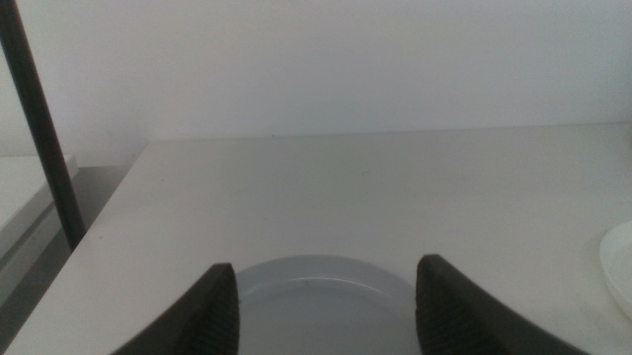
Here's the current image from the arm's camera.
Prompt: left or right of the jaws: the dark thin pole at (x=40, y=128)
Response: For alignment with the dark thin pole at (x=40, y=128), the direction of travel is left.

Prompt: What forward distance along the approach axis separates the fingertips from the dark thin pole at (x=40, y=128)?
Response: Moving straight along its axis, the tool tip reaches the level of the dark thin pole at (x=40, y=128) after 28.6 cm.

